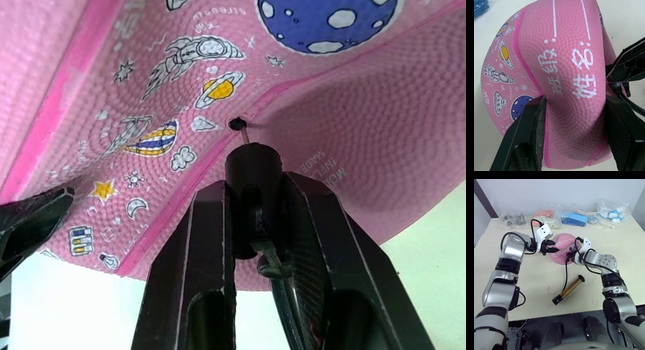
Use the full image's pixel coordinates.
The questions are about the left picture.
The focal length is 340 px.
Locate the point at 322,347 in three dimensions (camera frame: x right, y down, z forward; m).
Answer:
(0.017, 0.033, 0.066)

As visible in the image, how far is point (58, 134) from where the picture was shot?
69 millimetres

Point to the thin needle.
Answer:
(243, 134)

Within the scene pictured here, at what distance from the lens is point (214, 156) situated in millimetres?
122

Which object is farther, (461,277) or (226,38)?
(461,277)

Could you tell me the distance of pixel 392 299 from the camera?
6.0 cm

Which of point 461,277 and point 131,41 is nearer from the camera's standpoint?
point 131,41

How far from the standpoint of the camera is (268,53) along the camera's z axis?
3.36 inches

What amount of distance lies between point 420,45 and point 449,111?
0.017 m

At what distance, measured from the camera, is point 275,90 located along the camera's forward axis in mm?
106

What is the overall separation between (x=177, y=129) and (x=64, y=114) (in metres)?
0.048

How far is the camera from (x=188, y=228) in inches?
2.78

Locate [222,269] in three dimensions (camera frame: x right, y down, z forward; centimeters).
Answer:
(-0.2, 1.7, 6.3)

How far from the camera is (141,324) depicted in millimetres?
57

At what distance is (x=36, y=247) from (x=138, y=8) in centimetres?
8.1

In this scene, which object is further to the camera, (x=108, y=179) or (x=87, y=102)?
(x=108, y=179)

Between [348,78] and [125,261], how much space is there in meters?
0.101

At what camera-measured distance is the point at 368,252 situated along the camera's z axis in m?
0.066
